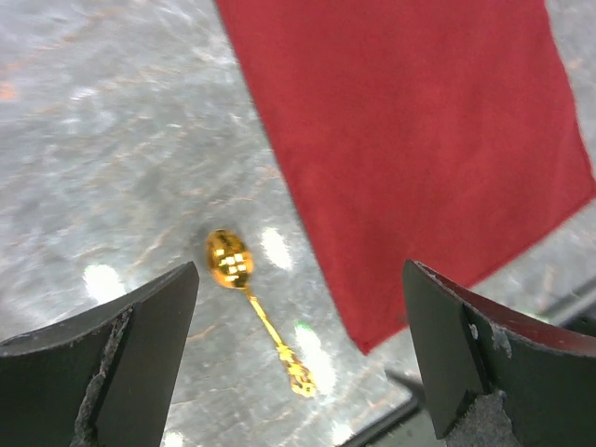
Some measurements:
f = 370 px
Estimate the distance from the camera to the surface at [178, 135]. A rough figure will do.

In camera coordinates, the surface at [178, 135] has a depth of 349 millimetres.

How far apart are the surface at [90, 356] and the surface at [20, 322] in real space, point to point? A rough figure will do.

Measured point to point, the surface at [90, 356] and the surface at [20, 322] are 300 millimetres apart.

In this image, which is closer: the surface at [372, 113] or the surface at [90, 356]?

Comparing the surface at [372, 113] and the surface at [90, 356], the smaller distance from the camera belongs to the surface at [90, 356].

